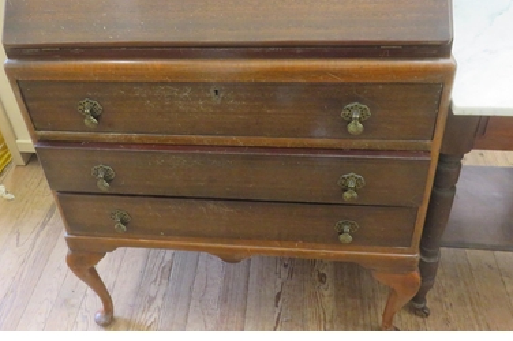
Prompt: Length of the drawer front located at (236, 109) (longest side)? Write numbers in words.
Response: Seventy-one centimetres

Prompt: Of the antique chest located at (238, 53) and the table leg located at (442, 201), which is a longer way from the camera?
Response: The table leg

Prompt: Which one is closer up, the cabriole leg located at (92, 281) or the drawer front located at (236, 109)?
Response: The drawer front

